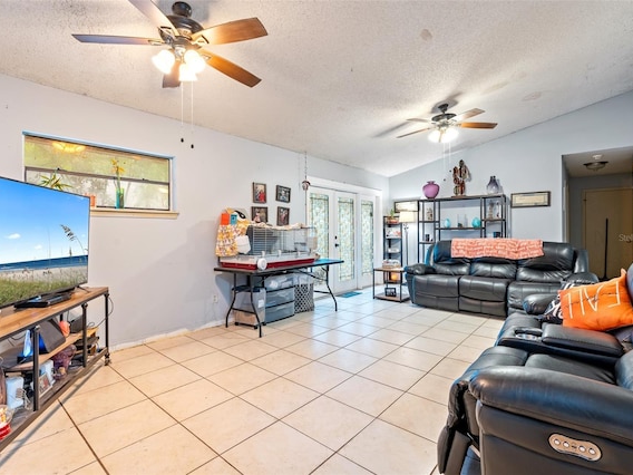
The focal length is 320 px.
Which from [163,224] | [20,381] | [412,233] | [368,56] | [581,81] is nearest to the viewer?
[20,381]

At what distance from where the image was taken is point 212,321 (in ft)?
13.1

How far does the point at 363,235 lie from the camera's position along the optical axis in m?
6.73

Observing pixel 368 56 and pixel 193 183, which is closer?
pixel 368 56

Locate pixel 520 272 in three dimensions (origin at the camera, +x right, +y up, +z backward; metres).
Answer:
(2.91, -0.50, -4.72)

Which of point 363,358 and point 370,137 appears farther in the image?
point 370,137

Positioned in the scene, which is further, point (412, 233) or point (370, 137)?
point (412, 233)

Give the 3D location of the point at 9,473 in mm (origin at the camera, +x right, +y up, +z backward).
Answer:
(-1514, -1161, -1507)

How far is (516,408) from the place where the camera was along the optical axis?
3.62ft

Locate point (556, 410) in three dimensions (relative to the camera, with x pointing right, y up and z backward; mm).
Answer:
(748, -542, -1039)

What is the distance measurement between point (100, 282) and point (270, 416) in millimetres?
2166

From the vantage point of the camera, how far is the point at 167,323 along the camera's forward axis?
11.6 ft

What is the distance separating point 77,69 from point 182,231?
1764mm

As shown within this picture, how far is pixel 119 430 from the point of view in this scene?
6.12 feet

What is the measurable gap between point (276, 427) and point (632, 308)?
2313 mm

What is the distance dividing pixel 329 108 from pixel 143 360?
3345mm

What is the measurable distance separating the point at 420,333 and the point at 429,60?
286cm

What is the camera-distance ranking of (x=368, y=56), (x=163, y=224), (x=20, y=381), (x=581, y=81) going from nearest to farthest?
(x=20, y=381)
(x=368, y=56)
(x=163, y=224)
(x=581, y=81)

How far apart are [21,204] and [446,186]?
644 centimetres

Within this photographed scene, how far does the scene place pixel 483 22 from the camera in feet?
8.69

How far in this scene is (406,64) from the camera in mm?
3059

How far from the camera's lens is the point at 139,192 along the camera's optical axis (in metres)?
3.42

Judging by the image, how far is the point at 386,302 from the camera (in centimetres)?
538
